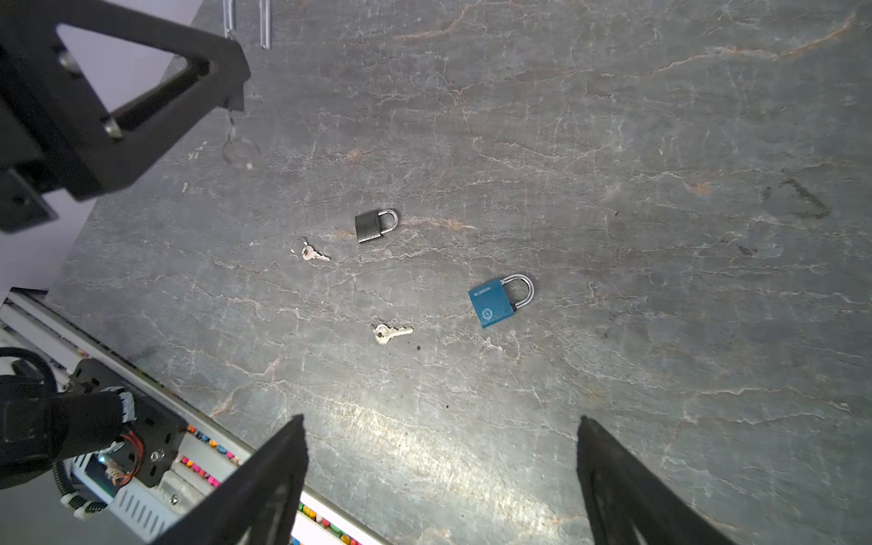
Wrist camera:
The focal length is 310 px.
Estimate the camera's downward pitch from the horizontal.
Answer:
72°.
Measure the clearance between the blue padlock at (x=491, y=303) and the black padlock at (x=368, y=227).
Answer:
0.115 m.
